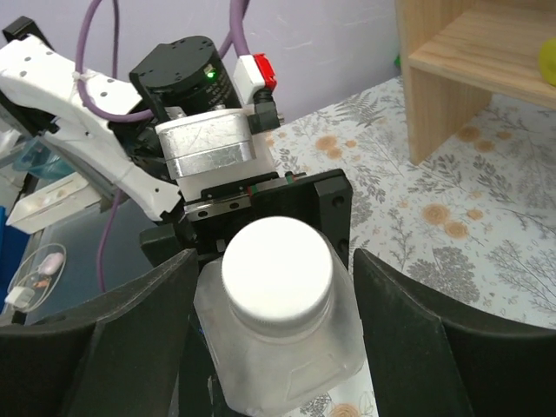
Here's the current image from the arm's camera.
Prompt: In this photo, does the spot at (123, 250) lie less than 100 centimetres from the point the shot was taken from? Return a boolean.
Response: True

Prompt: Could you tell me how far apart the spot at (37, 68) and the spot at (327, 276) really are? Roughly is fine.
Response: 39 centimetres.

Prompt: Work out how far the spot at (327, 276) is from the camera's viewpoint. Roughly is fine.
Response: 11 centimetres.

Prompt: Work out which of the spot at (459, 253) and the spot at (37, 234) is closer to the camera.
Response: The spot at (459, 253).

Prompt: The spot at (89, 338) or the spot at (37, 68), which one's closer?
Response: The spot at (89, 338).

Prompt: In this picture, how far from the camera is the spot at (518, 72)? Roughly is fine.
Response: 36 centimetres.

Prompt: Please give distance of the spot at (89, 338) from the spot at (459, 253). Roughly is fine.
Response: 52 centimetres.

Prompt: Give an estimate of the distance between the spot at (518, 72) and the spot at (37, 234). Roughly is fine.
Response: 109 centimetres.

